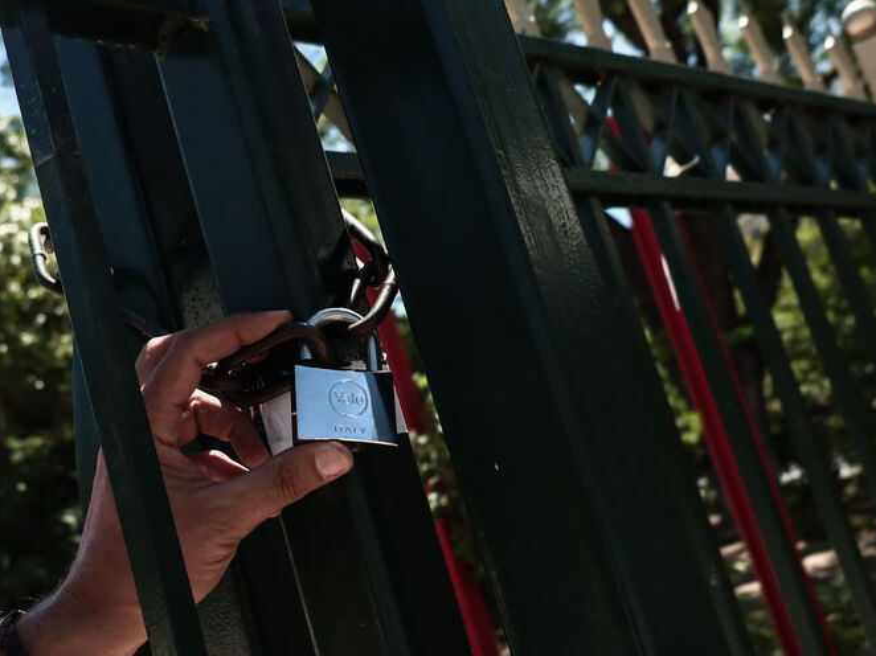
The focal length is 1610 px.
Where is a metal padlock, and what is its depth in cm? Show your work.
Pixel: (335, 400)
Edge pixels: (265, 427), (392, 377)
Apparent span = √((392 - 265)² + (427 - 377)²) = 136 px
Physical span ≈ 6.3 cm
Depth = focal length · physical span / apparent span = 1610 · 6.3 / 136 = 74.6 cm
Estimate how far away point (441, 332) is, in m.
0.788
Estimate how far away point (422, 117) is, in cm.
78.8
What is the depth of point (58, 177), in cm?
68.7
